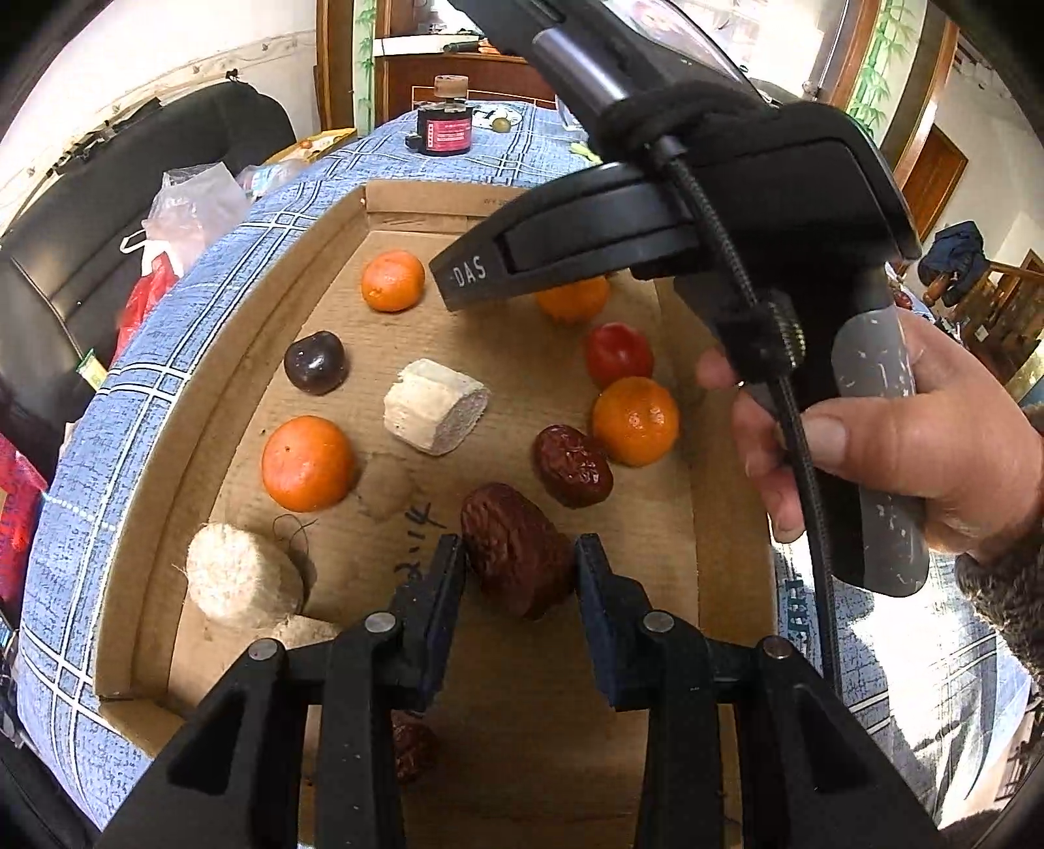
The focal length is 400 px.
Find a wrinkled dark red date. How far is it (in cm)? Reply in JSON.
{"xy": [520, 555], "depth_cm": 10.7}
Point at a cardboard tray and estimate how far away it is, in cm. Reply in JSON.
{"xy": [538, 761], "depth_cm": 9.6}
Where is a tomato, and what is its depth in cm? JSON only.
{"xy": [618, 349], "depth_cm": 16.0}
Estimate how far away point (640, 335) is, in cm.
16.6
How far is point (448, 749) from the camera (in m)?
0.095
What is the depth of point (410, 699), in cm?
6.2
